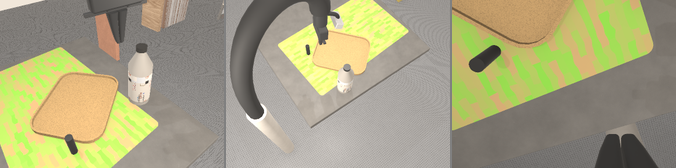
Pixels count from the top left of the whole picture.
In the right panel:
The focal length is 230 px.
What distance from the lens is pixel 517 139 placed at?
429 millimetres

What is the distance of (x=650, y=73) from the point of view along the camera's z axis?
36.3 centimetres

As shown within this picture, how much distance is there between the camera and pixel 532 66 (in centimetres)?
37.0

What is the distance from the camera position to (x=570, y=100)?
1.284 feet

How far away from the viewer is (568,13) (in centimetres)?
33.3

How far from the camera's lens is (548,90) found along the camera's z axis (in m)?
0.39

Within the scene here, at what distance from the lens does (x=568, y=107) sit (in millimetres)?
397

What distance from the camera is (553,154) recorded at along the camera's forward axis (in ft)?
4.98

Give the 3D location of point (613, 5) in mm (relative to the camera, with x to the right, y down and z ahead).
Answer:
(72, -114, 324)
